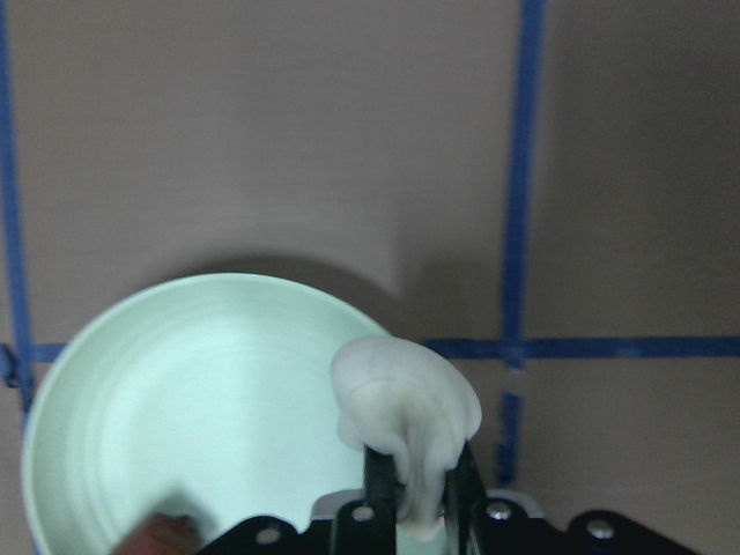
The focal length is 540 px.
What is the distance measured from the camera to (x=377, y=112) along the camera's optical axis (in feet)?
0.782

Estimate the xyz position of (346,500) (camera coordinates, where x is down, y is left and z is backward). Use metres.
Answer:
(0.052, 0.006, -0.127)

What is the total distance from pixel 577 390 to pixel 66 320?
25.0 cm

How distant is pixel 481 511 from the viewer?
0.374 feet

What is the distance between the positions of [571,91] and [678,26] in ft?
0.162

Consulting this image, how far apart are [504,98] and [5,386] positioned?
28.3cm

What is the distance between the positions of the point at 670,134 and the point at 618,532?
7.29 inches

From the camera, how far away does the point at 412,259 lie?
0.809 feet

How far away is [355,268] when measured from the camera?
25.0 centimetres

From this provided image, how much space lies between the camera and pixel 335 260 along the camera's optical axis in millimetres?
250

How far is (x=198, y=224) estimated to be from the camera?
0.253m

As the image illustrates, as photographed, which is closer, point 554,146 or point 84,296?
point 554,146

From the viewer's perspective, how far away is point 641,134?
23.0 centimetres

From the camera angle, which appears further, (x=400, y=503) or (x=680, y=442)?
(x=680, y=442)

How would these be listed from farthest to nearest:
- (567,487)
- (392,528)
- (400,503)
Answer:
(567,487)
(400,503)
(392,528)

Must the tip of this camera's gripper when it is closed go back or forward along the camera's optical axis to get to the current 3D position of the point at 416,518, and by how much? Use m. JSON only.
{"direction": "back", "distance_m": 0.029}

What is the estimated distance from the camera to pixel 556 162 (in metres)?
0.235

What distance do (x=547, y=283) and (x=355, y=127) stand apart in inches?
4.39

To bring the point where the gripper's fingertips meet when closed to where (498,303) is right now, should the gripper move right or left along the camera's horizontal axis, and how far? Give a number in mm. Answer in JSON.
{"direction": "right", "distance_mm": 45}

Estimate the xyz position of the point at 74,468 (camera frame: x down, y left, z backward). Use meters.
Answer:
(0.093, 0.146, -0.261)

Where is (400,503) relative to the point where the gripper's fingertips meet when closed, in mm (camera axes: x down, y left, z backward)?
(-3, 6, 29)

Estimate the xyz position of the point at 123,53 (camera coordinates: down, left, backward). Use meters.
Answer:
(-0.103, 0.114, -0.245)

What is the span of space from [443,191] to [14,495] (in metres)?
0.274

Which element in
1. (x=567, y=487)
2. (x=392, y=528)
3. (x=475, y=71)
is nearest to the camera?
(x=392, y=528)

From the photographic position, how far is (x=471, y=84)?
233 millimetres

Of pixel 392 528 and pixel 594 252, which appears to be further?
pixel 594 252

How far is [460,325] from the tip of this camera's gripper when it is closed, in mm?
100
